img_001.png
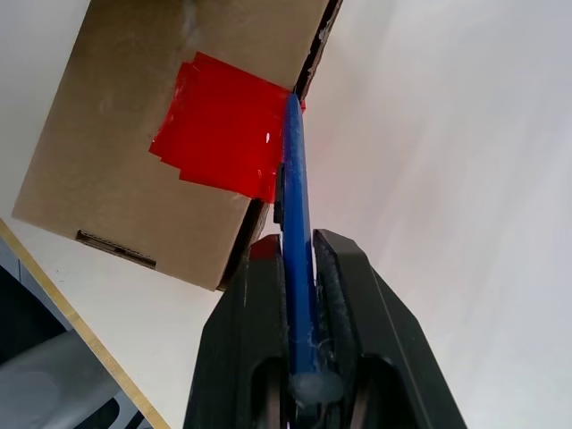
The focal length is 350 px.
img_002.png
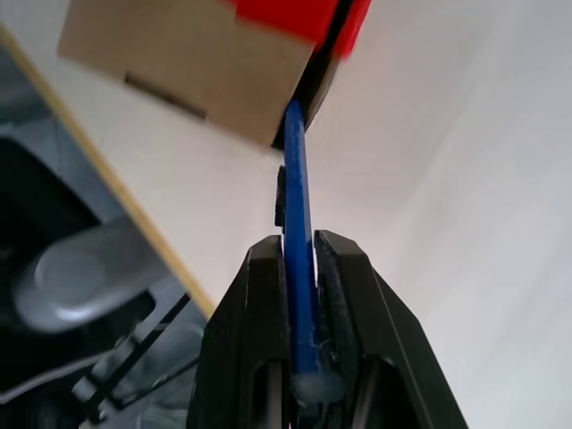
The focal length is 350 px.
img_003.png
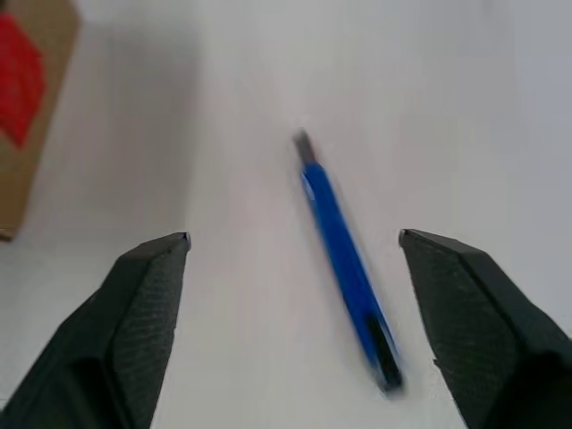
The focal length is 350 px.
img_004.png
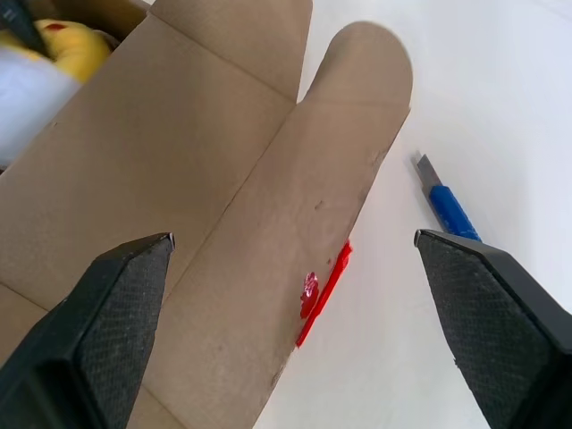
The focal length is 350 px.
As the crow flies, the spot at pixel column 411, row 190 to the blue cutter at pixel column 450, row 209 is 1.2 inches.
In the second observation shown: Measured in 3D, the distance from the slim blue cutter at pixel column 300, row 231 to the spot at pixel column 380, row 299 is 1.0 inches.
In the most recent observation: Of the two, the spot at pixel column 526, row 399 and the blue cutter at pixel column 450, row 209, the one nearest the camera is the spot at pixel column 526, row 399.
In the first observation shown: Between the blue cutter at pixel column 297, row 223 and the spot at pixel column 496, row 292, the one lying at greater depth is the spot at pixel column 496, row 292.
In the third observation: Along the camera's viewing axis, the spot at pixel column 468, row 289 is 2.7 inches out.
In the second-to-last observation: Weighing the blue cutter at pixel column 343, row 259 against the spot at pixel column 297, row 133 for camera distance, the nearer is the blue cutter at pixel column 343, row 259.
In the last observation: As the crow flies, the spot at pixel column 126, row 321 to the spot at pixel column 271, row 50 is 8.0 inches.
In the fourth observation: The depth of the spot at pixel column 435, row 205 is 9.1 inches.
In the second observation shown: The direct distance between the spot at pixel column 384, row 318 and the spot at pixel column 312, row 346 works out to 0.6 inches.
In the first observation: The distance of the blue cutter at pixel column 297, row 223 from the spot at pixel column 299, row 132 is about 1.6 inches.
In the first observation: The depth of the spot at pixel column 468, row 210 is 8.3 inches.
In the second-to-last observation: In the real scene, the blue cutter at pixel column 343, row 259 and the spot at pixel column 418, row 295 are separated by 3.0 inches, point to point.
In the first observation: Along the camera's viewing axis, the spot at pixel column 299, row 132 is 4.5 inches out.
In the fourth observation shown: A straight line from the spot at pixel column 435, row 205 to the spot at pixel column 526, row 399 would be 7.3 inches long.
